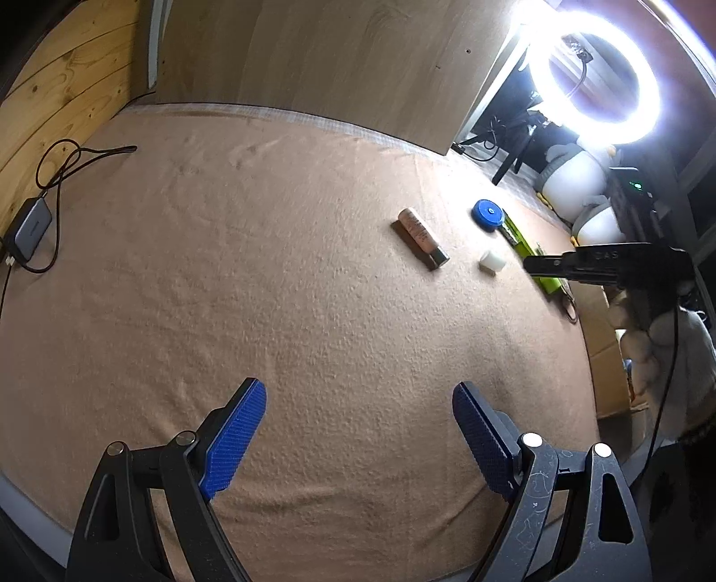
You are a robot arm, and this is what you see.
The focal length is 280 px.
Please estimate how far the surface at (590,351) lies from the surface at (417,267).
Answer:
321 mm
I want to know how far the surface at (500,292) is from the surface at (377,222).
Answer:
166 mm
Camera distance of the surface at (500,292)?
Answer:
296 mm
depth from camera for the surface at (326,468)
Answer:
160 mm
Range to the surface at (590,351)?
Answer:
310 mm
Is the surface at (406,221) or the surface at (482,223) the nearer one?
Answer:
the surface at (406,221)
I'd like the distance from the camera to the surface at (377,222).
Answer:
280 mm
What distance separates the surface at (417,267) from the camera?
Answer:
268 mm
